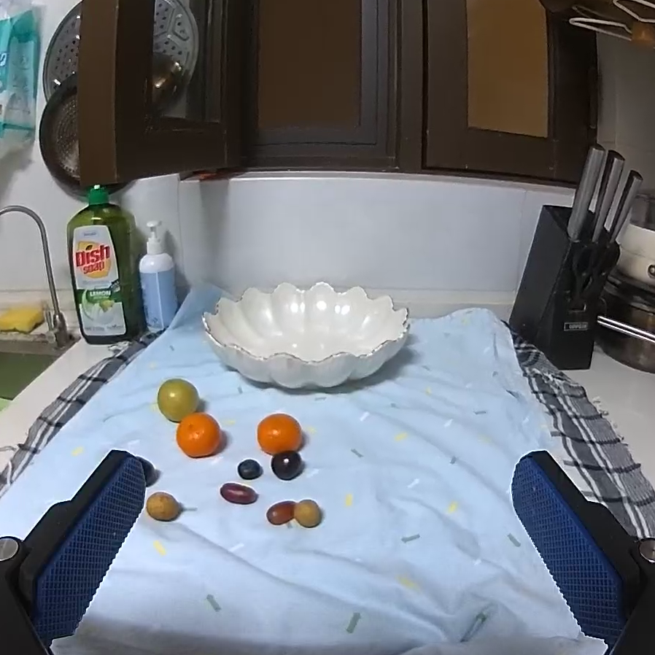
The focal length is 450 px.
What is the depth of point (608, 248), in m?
0.513
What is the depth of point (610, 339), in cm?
63.4
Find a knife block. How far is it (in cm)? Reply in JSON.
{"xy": [551, 315], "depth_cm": 59.4}
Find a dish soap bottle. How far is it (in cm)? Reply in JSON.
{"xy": [105, 279], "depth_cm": 63.7}
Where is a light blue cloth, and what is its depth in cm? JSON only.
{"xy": [421, 595], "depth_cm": 26.4}
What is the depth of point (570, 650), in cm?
19.8
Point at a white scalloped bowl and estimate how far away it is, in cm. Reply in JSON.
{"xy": [295, 338], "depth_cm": 68.7}
